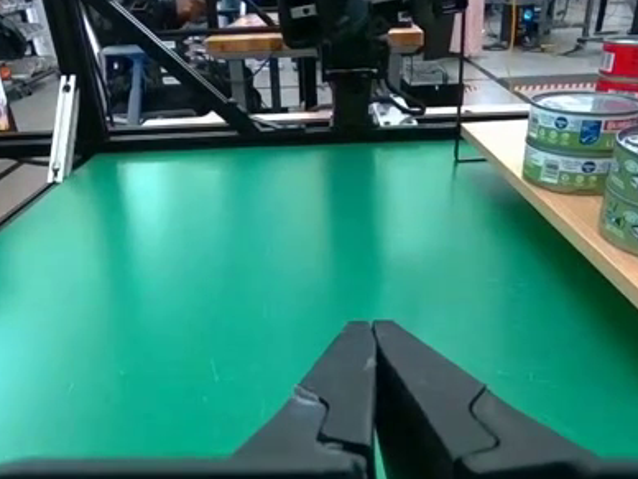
Operator: Depth of pixel (633,158) from the viewer (inches)?
Robot: 12.8 in
Operator: How far away from the viewer does pixel (556,122) sit (inches)?
Robot: 16.5 in
Operator: Give me the depth of pixel (244,427). (Unit: inches)
Robot: 11.0 in
Operator: Figure out whether pixel (188,176) or pixel (622,91) is nearer the camera.
Robot: Pixel (622,91)
Operator: I'm wondering how far pixel (224,66) is from pixel (633,158). (Unit: inches)
Robot: 79.8 in
Operator: How far from the camera would you say pixel (224,66) is (inches)?
Robot: 85.1 in
Operator: Please tell me the depth of pixel (76,349) as seen from the camera. (Unit: inches)
Robot: 13.6 in
